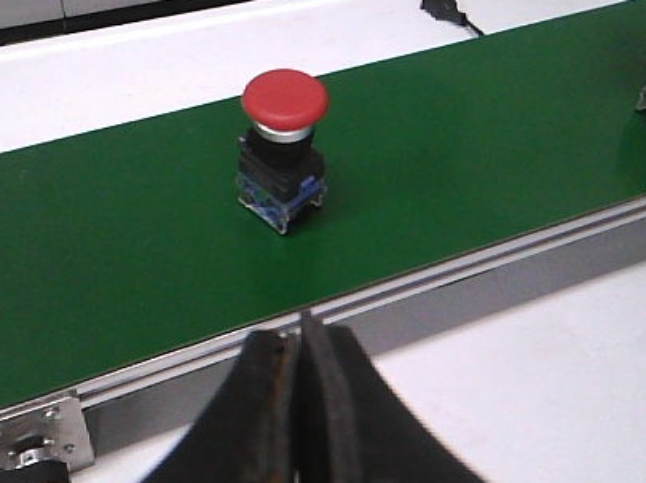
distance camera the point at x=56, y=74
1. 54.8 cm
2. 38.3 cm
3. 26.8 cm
1.
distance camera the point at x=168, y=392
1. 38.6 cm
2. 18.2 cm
1.
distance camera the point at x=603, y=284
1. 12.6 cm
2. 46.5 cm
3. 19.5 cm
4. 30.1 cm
2.
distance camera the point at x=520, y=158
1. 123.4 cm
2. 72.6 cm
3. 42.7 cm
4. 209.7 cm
3.
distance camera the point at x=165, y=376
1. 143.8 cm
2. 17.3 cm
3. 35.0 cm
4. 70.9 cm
3.
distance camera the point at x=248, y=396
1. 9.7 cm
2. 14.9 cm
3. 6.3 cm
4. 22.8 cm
1.
